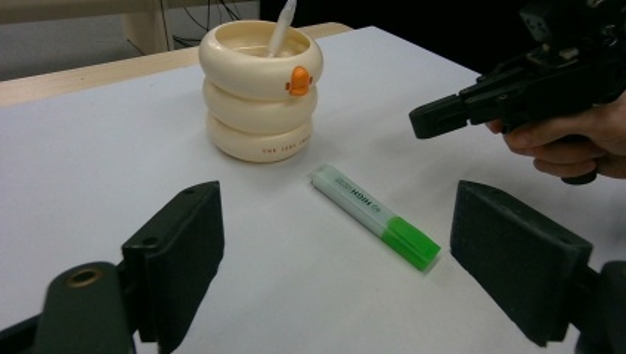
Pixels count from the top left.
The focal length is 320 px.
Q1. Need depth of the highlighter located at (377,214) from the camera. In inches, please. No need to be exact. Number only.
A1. 10

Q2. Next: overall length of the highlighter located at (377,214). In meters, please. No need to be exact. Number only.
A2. 0.12

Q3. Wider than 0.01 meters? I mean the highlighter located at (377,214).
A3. Yes.

